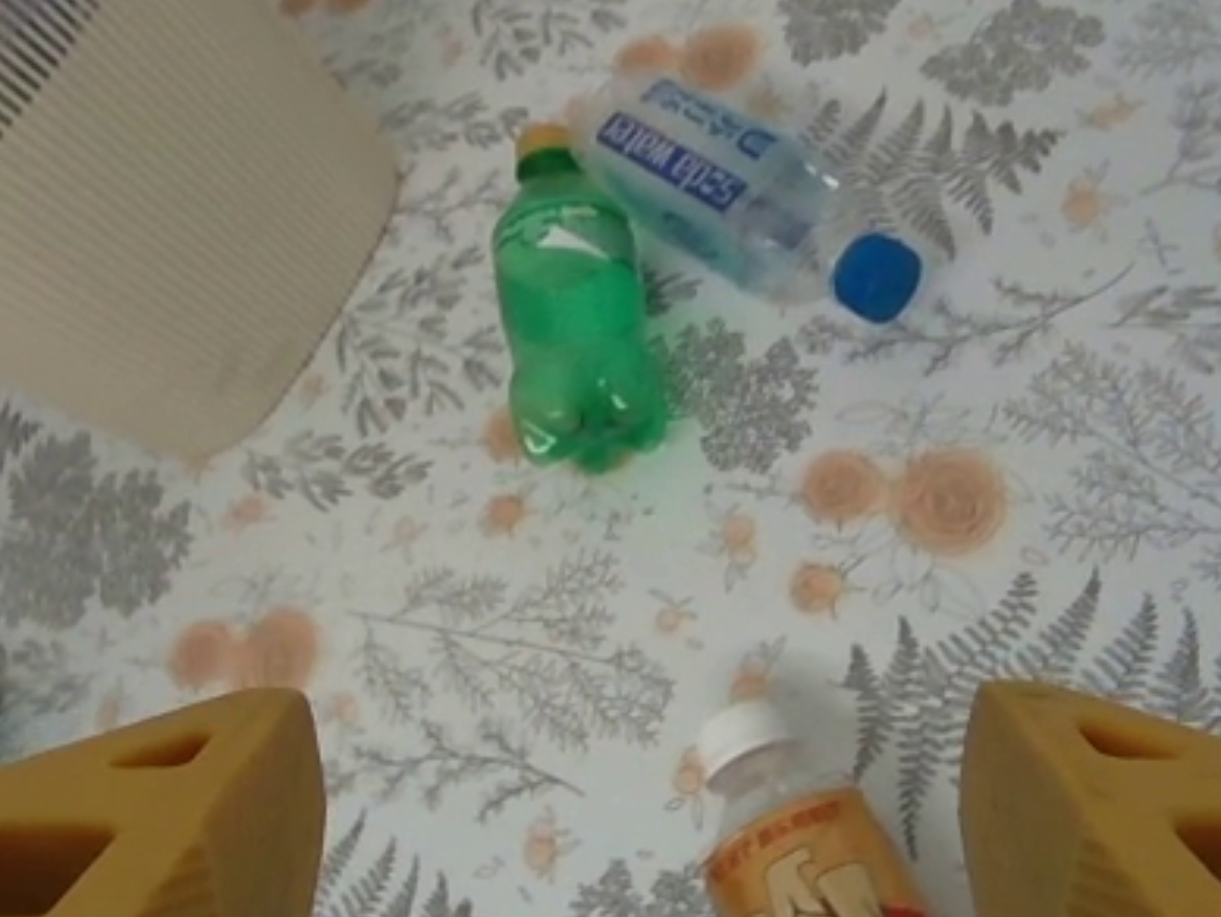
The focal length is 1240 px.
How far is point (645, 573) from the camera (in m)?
0.479
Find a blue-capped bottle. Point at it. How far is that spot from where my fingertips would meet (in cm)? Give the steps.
Where the fingertips would meet: at (641, 746), depth ≈ 9.4 cm
Blue-capped bottle: at (726, 186), depth ≈ 48.3 cm
Ahead = object depth − fingertip depth = 48.3 − 9.4 = 38.9 cm
Right of the fingertips ≈ 3.5 cm
Down from the fingertips ≈ -7.7 cm
Total distance = √(ahead² + right² + down²) = √(38.9² + 3.5² + (-7.7)²) = 39.8 cm
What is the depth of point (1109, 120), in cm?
49.6
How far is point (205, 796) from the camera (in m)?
0.074
